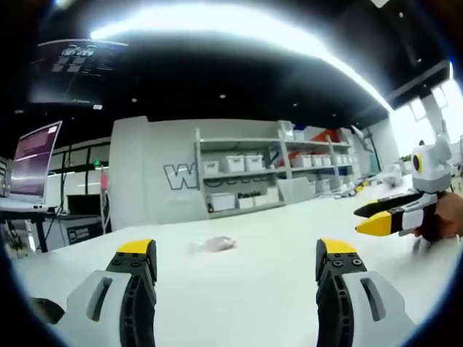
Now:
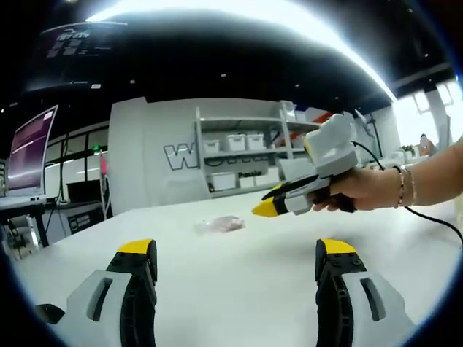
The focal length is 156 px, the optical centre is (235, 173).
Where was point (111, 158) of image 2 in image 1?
[112, 174]
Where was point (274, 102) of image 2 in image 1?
[273, 122]
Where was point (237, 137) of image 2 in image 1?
[236, 158]
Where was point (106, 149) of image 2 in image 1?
[107, 164]
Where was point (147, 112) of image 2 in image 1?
[148, 131]
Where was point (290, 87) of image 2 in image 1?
[288, 107]
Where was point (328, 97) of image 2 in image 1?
[325, 114]
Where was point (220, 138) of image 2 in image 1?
[220, 159]
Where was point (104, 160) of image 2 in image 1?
[104, 175]
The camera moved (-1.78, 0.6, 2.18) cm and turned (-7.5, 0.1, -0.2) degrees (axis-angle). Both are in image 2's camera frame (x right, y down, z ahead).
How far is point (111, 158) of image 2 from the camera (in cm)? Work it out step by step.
Match in image 1: (112, 174)
Lens distortion: too large to triangulate
Depth ≈ 202.2 cm
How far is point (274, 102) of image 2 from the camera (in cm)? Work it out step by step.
Match in image 1: (273, 122)
Lens distortion: too large to triangulate
Depth ≈ 345.3 cm
